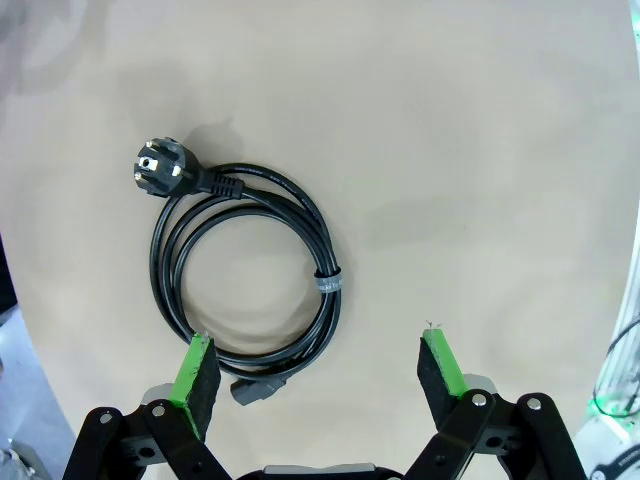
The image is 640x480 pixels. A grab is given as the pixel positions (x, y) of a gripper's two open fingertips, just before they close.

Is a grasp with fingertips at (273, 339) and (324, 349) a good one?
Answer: No

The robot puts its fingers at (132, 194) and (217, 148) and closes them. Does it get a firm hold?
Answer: No

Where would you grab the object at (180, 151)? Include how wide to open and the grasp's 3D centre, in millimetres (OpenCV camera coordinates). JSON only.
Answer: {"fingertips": [[300, 298], [354, 309]], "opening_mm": 40, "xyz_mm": [7, 41, 257]}

